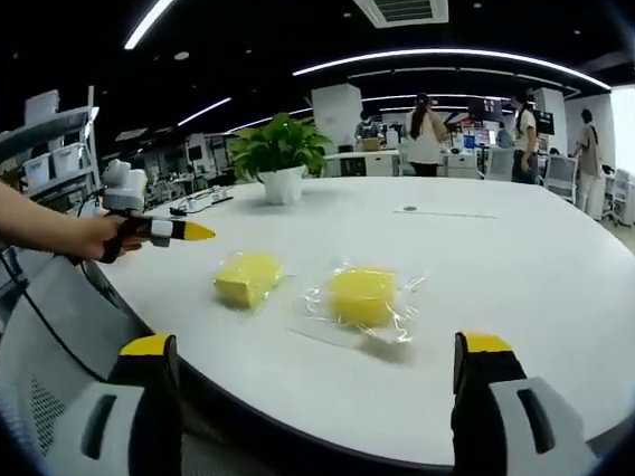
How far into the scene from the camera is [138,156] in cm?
428.9

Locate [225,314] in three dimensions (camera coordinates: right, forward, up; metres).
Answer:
(-0.128, 0.298, -0.107)

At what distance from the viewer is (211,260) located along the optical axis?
46.8 cm

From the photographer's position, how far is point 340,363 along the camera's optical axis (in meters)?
0.21

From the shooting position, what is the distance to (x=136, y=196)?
9.89 inches

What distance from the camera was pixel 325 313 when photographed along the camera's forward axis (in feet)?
0.93

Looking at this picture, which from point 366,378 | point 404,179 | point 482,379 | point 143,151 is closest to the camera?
point 482,379

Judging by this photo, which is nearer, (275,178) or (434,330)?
(434,330)

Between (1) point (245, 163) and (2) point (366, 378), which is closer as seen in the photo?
(2) point (366, 378)

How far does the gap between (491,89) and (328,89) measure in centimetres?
439.6

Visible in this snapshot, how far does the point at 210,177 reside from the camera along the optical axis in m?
5.13

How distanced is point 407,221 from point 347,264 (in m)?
0.23

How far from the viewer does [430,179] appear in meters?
1.00

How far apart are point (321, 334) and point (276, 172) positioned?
2.065ft

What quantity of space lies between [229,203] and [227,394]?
0.93 meters

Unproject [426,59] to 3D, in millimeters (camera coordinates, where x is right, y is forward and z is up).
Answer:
(2185, 3307, 3537)

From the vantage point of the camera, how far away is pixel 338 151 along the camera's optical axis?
5296mm

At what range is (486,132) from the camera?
2.44m

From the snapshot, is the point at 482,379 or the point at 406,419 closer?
the point at 482,379

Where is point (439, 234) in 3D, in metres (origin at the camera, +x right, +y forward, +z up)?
(0.256, 0.447, 0.007)

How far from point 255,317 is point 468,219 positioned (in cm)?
52.2

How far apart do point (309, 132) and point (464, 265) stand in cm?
66.2

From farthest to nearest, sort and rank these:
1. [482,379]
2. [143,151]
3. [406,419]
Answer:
[143,151] → [406,419] → [482,379]
